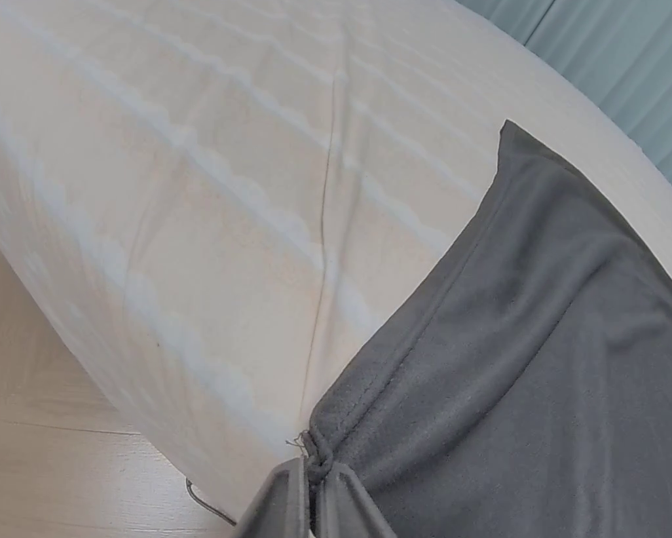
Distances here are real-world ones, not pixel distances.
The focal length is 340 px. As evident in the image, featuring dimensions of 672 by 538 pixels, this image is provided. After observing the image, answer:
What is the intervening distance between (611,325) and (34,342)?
73.6 centimetres

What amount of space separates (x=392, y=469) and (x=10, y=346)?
620mm

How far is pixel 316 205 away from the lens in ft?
0.601

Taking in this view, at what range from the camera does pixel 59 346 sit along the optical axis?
0.433 meters

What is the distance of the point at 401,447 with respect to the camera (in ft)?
0.405

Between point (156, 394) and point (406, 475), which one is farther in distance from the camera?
point (156, 394)

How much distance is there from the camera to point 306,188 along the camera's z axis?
18.8cm

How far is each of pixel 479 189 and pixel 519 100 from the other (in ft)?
1.110

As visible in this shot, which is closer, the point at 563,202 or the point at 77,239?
the point at 77,239

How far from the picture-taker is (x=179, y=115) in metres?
0.187

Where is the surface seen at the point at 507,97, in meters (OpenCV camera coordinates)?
(0.253, -0.254, 0.447)

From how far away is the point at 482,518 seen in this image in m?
0.122

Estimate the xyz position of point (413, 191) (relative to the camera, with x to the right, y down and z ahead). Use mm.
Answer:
(52, -51, 222)

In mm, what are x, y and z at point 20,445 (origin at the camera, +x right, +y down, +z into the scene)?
(-460, 252, 333)

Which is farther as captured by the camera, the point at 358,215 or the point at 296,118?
the point at 296,118

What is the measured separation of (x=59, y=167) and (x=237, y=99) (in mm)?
121

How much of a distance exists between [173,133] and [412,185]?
0.154 m

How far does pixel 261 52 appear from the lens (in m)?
0.264

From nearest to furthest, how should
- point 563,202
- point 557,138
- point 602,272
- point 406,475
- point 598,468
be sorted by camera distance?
point 406,475 → point 598,468 → point 602,272 → point 563,202 → point 557,138

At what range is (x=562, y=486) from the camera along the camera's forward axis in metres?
0.135

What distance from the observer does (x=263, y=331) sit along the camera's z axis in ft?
0.450

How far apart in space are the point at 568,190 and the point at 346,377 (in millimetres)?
325

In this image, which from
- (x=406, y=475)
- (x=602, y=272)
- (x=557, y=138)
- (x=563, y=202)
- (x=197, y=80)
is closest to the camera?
(x=406, y=475)
